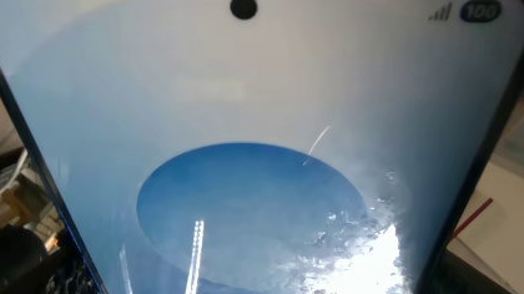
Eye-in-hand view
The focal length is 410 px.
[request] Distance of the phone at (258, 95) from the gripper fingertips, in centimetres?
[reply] 5.1
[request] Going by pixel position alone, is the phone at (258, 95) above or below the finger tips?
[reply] above
